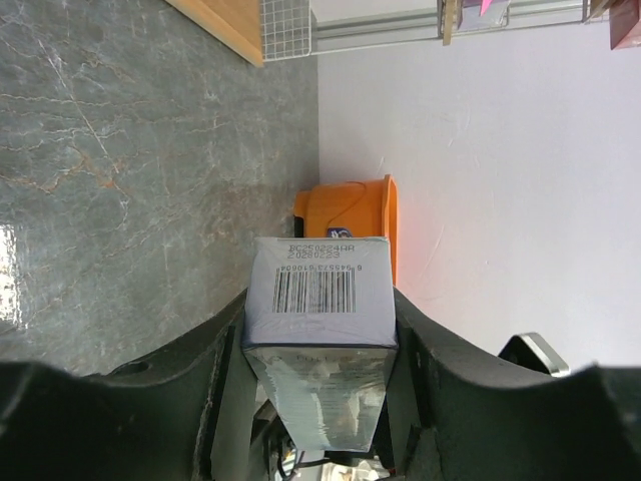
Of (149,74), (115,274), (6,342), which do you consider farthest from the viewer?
(149,74)

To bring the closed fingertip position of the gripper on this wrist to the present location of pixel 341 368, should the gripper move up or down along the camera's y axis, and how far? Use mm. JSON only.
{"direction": "down", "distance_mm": 19}

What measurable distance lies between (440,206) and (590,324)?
1.331ft

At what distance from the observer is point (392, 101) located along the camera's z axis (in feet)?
2.868

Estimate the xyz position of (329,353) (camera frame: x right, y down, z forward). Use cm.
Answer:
(0.1, 3.0, 10.7)

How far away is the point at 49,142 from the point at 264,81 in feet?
1.252

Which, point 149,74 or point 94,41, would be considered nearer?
point 94,41

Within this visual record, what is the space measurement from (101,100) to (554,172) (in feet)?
2.742

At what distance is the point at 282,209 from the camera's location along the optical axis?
64.7 cm

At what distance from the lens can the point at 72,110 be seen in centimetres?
25.2

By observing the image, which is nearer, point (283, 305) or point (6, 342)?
point (283, 305)

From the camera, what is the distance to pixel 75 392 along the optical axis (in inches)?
1.60

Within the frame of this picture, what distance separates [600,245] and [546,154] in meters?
0.219

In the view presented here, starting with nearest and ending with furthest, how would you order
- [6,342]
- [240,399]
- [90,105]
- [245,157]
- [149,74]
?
[240,399]
[6,342]
[90,105]
[149,74]
[245,157]

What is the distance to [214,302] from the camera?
1.417ft

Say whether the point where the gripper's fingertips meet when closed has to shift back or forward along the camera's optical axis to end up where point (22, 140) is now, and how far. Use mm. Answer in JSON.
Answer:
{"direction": "forward", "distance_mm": 71}

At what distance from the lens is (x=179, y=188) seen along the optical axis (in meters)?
0.368

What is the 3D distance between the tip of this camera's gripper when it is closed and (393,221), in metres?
0.754

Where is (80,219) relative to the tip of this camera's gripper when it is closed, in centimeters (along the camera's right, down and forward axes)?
(-16.2, -3.3, 11.0)

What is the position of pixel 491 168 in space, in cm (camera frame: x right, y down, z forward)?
(35.6, -15.8, 84.4)

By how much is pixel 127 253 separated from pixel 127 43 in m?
0.162

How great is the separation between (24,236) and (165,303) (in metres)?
0.142

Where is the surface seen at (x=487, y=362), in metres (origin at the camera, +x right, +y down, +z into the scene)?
(0.031, 0.023, 0.075)

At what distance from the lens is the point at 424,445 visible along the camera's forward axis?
3.15 inches

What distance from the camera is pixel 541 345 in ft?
0.988

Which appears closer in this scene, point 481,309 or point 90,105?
point 90,105

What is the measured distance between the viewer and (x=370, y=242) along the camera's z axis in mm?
124
